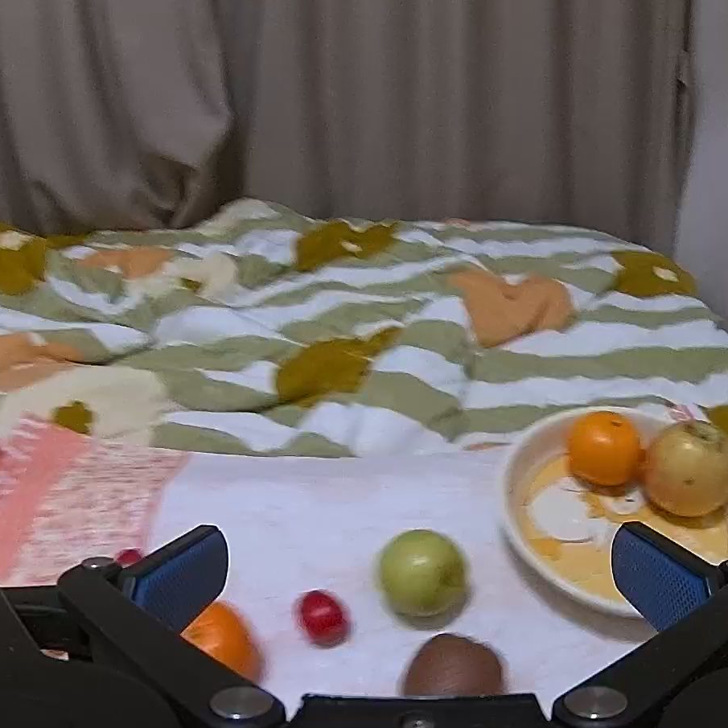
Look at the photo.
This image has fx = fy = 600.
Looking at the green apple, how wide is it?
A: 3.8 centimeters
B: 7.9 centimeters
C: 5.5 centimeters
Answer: C
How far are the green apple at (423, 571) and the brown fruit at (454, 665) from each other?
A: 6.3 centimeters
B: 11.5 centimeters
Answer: A
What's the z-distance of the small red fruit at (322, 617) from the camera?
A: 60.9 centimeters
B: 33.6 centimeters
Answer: B
